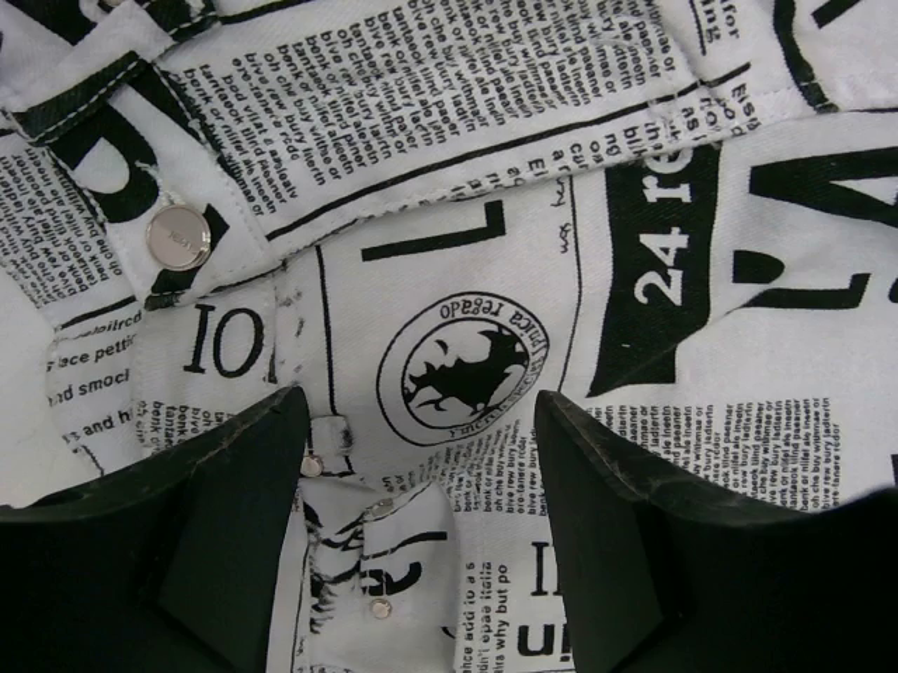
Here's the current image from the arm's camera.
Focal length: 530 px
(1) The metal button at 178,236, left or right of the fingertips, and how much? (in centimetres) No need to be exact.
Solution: 7 cm left
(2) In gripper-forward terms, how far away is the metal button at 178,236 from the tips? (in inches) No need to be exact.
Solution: 1 in
